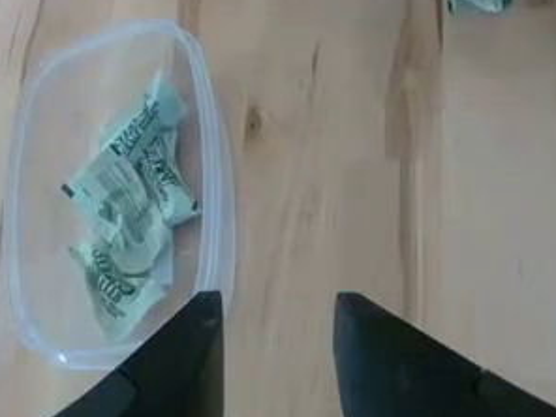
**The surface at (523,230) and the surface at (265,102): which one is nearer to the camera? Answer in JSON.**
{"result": "surface at (523,230)"}

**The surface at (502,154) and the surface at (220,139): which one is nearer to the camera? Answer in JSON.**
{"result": "surface at (502,154)"}

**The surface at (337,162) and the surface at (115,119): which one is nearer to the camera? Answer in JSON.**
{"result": "surface at (337,162)"}

